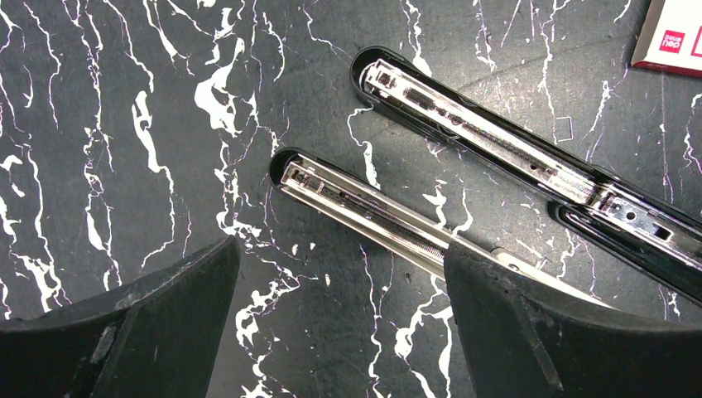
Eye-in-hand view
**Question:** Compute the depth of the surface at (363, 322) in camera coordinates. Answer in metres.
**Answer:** Roughly 0.232 meters

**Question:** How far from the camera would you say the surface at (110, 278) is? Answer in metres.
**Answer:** Roughly 0.253 meters

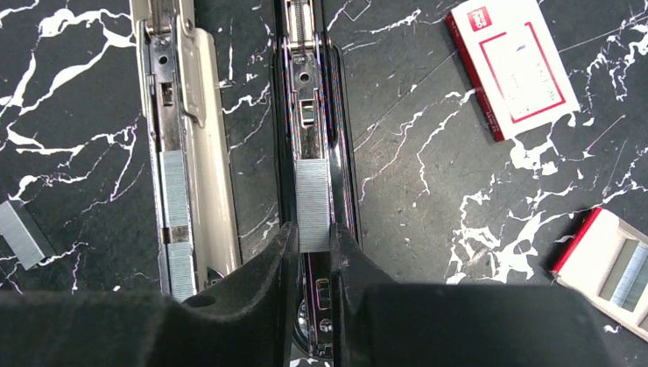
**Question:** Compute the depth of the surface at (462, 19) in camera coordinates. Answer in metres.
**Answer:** Roughly 0.179 meters

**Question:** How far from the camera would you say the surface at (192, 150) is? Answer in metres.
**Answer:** Roughly 0.178 meters

